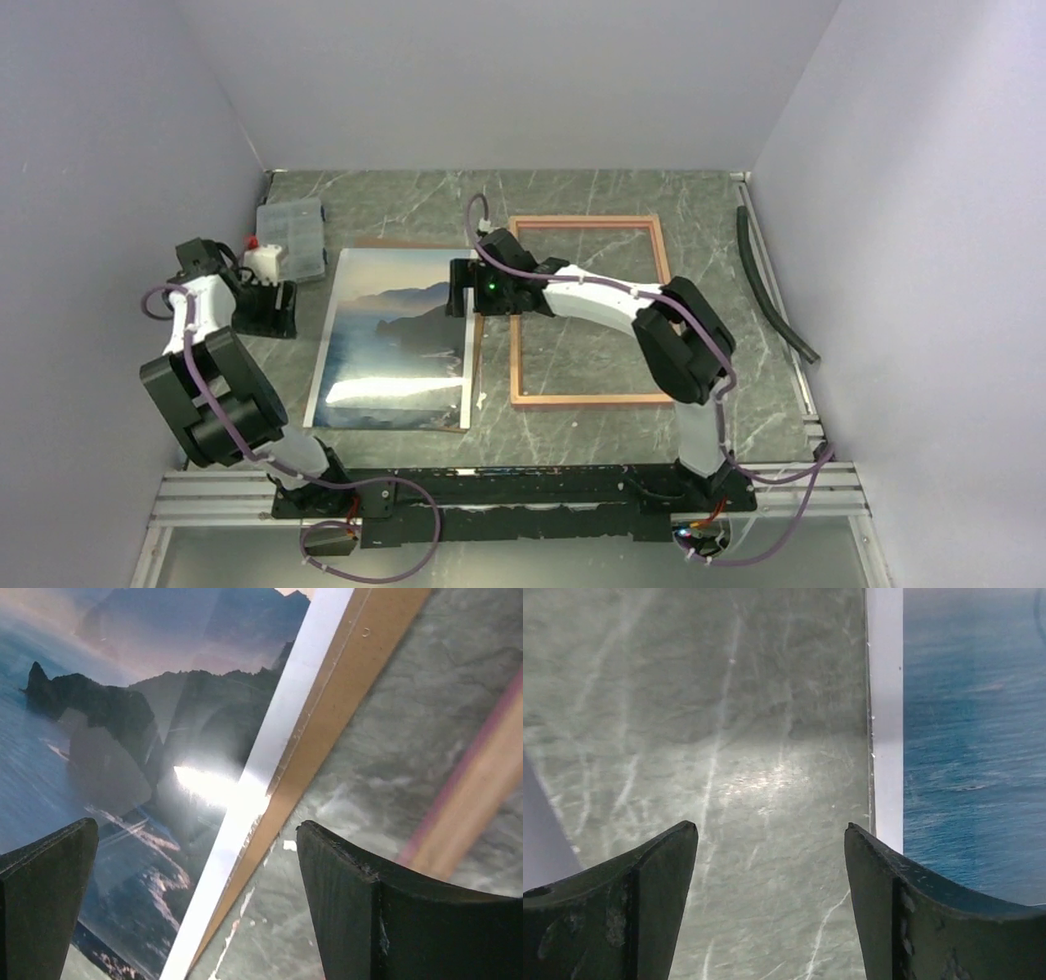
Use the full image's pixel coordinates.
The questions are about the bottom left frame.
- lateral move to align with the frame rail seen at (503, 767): 0.126 meters to the right
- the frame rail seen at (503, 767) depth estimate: 0.144 meters
